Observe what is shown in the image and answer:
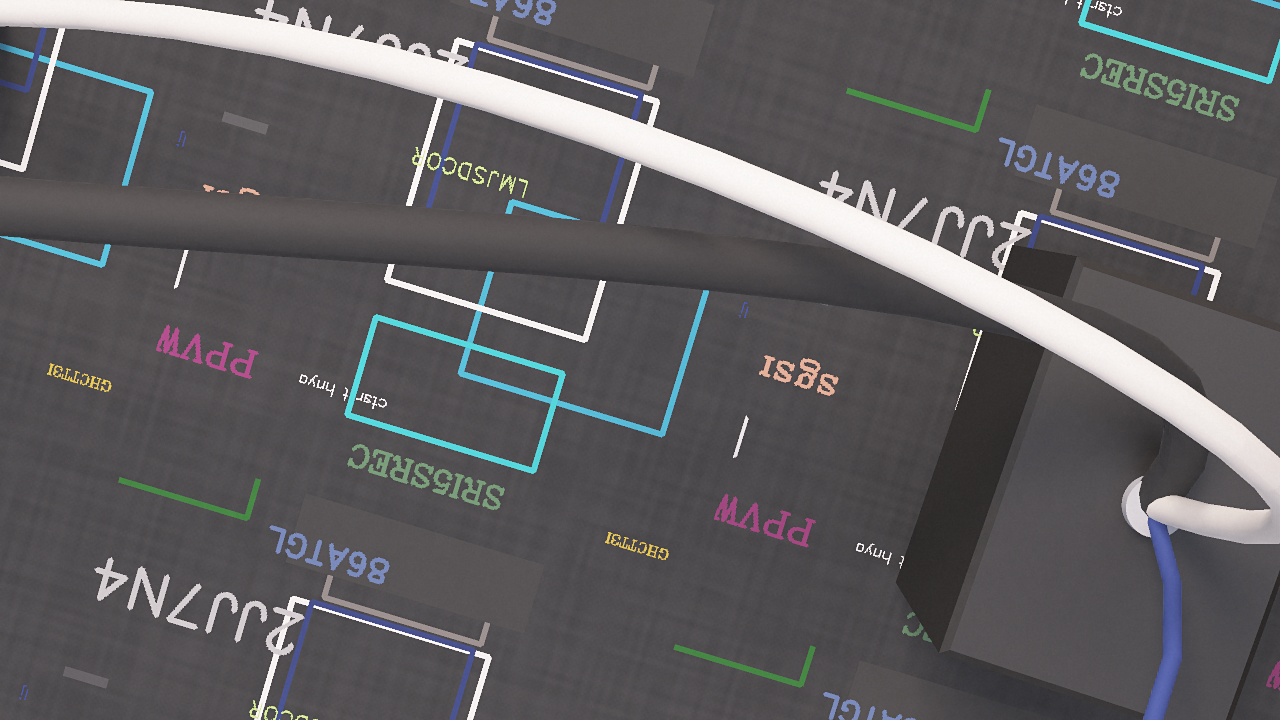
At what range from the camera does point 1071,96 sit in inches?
25.12

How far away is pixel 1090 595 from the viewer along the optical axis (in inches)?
21.56

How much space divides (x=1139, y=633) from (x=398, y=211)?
0.240 meters

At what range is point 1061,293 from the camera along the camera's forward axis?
0.547m

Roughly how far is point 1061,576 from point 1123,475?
0.098ft

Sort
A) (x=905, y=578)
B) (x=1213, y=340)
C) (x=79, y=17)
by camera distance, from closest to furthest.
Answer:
(x=79, y=17) → (x=1213, y=340) → (x=905, y=578)

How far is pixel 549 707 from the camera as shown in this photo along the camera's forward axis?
65.4 cm

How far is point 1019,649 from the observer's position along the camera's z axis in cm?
54.9

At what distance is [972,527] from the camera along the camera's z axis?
0.561 meters

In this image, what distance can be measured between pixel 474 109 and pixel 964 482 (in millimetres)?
181

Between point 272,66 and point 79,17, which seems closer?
point 79,17

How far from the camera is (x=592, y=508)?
0.649 m

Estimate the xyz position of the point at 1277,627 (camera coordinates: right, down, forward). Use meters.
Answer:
(0.192, 0.080, 0.651)

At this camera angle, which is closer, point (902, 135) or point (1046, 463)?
point (1046, 463)

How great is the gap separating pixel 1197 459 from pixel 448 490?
9.09 inches

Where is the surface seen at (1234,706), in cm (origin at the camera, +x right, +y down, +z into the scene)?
(15.2, 8.8, 55.1)

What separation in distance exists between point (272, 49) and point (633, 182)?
193mm

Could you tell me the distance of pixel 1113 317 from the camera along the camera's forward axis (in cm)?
47.5

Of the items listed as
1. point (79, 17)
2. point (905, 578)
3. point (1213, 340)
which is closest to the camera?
point (79, 17)

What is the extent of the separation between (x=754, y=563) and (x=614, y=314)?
0.086 m

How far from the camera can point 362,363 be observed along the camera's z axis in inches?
25.42

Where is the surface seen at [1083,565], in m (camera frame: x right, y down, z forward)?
(0.112, 0.052, 0.547)
